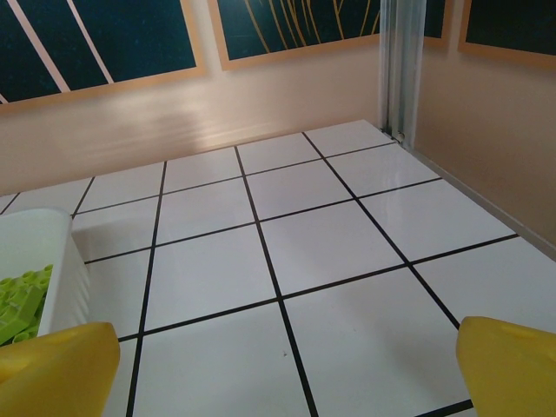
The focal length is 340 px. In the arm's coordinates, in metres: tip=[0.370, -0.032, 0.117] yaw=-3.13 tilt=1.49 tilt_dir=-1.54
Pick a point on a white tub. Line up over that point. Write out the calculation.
White tub: pixel (39, 252)
Where the gripper would land: below the picture
Error right in the picture ≈ -0.214 m
Error up in the picture ≈ 0.162 m
Picture right, in the arm's axes = (cos(yaw), sin(yaw)) = (cos(-3.13), sin(-3.13)) = (-1.000, -0.012)
Picture up, in the arm's axes = (-sin(yaw), cos(yaw)) = (0.012, -1.000)
Move = error right · picture right + error up · picture up = -0.214 · (-1.000, -0.012) + 0.162 · (0.012, -1.000) = (0.216, -0.159) m
New position = tip + move = (0.370, -0.032) + (0.216, -0.159) = (0.586, -0.191) m
Distance to move = √(0.216² + (-0.159)²) = 0.268 m
Lined up before moving (within 0.02 m)? 0.268 ≥ 0.02, so no
